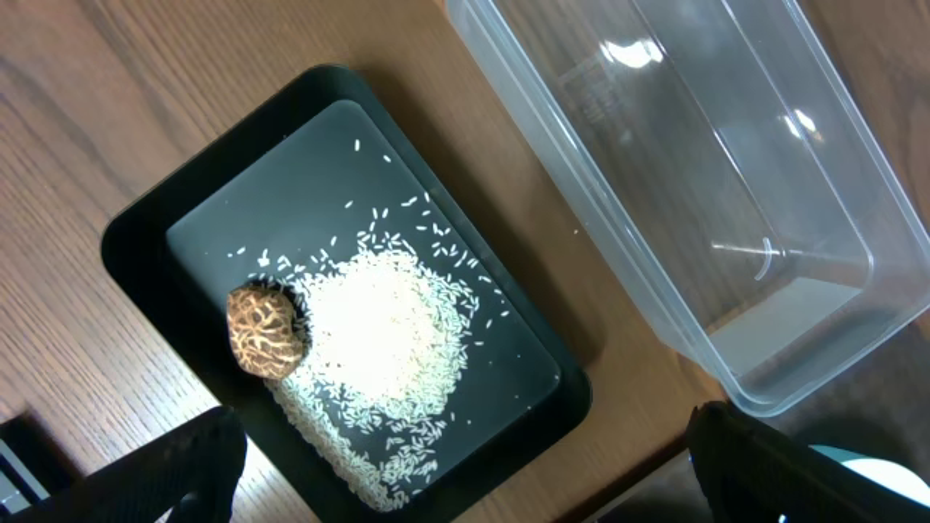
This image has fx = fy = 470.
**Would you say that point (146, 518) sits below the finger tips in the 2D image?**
yes

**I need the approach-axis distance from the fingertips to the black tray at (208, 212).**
22.3 centimeters

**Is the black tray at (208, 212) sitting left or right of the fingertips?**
left

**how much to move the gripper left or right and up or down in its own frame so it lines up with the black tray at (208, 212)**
left: 17.3 centimeters, then down: 3.5 centimeters

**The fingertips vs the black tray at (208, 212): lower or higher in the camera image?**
lower

